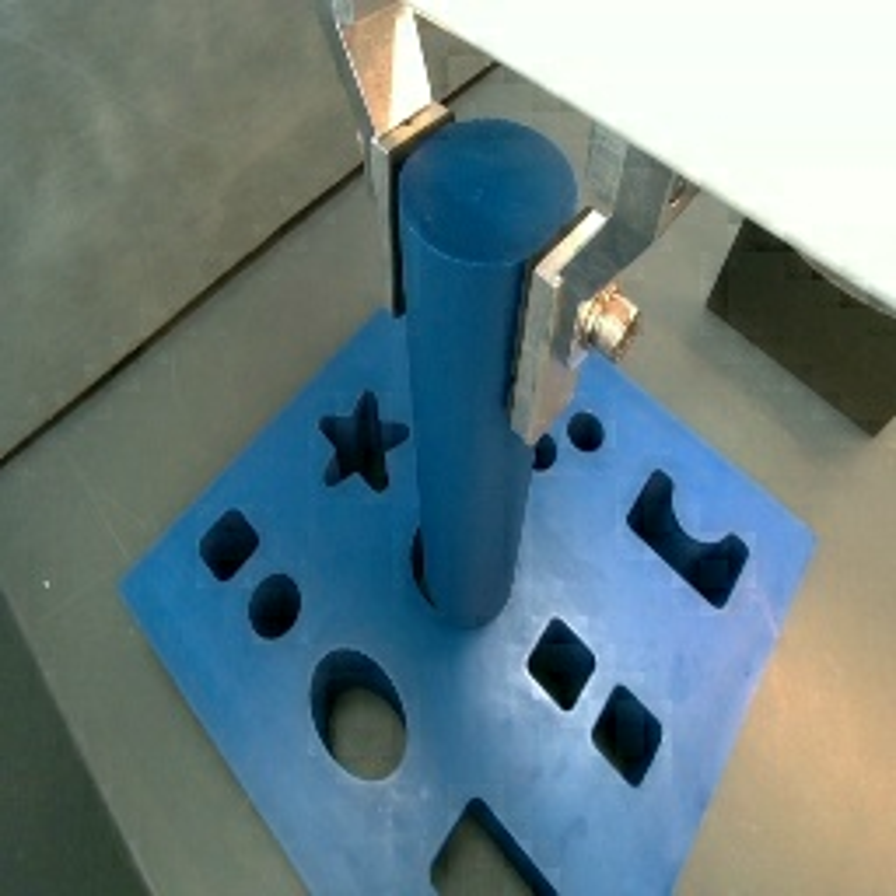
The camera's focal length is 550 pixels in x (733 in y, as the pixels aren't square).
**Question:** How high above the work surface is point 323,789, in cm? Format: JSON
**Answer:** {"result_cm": 4.9}

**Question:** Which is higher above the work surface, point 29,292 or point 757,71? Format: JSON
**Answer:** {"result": "point 757,71"}

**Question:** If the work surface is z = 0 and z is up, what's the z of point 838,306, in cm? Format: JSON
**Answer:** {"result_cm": 4.8}

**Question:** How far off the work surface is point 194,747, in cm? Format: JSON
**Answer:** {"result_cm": 0.0}

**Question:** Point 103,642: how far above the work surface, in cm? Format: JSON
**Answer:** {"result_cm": 0.0}

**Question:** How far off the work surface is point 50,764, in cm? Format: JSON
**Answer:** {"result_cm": 1.9}

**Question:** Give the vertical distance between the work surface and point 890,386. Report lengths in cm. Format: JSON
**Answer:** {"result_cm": 2.9}

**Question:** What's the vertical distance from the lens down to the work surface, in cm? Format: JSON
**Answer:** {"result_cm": 27.9}

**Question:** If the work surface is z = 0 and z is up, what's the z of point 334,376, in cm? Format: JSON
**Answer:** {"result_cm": 4.9}

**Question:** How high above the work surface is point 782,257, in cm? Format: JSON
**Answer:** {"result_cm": 5.2}

